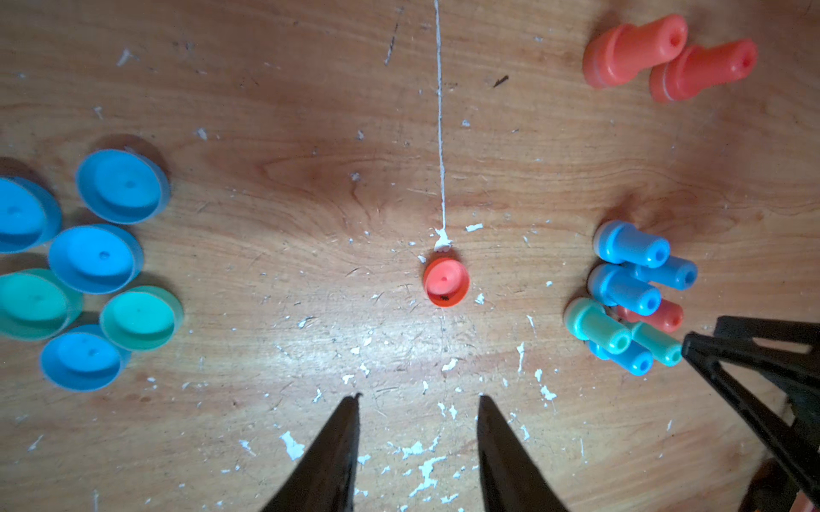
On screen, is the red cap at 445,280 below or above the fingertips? The red cap at 445,280 appears above the fingertips in the image.
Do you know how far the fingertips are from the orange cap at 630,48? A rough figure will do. My estimate: 18 centimetres.
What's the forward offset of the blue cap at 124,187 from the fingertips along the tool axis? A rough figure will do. 5 centimetres forward.
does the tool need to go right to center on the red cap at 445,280 Yes
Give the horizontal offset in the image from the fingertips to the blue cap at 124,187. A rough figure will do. About 11 centimetres left, I think.
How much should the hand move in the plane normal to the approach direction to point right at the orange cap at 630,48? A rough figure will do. Move 10 centimetres right and 11 centimetres up.
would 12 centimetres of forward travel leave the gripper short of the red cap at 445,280 No
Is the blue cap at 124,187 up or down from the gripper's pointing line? Go up.
